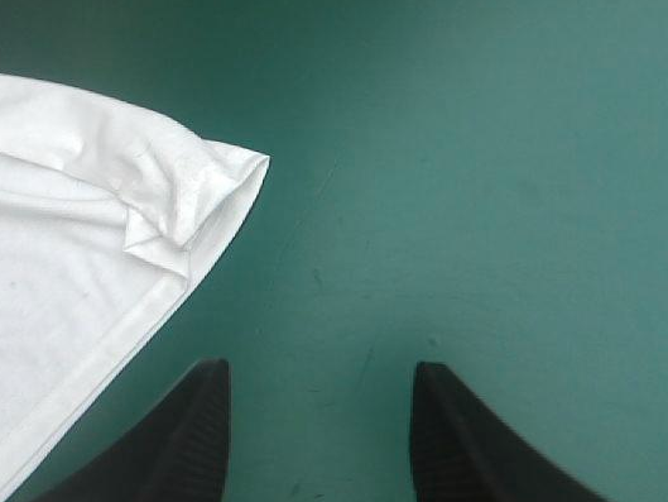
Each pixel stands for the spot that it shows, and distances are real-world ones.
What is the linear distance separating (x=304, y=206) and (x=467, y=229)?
0.097 meters

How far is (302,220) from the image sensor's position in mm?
377

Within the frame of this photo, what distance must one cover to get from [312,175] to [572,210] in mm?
151

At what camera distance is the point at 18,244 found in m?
0.396

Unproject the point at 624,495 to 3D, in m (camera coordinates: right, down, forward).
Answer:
(0.150, 0.126, 0.334)

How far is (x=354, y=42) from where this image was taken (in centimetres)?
39.1

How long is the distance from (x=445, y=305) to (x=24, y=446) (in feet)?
0.863

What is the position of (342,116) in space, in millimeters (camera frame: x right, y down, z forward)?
(5, -83, 385)

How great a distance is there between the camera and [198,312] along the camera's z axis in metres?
0.374

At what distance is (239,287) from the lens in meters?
0.374

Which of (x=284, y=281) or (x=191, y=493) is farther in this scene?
(x=284, y=281)

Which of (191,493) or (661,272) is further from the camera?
(661,272)

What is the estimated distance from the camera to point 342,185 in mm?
378

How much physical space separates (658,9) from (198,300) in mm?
319

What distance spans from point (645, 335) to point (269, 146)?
23.9 cm

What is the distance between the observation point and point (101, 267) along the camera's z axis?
0.387 metres

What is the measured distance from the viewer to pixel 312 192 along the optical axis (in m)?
0.379

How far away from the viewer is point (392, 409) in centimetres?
35.4

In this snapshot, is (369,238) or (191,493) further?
(369,238)

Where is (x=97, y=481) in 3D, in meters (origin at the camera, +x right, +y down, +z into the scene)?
(-0.029, 0.028, 0.077)

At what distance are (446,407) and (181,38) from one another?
0.366 metres
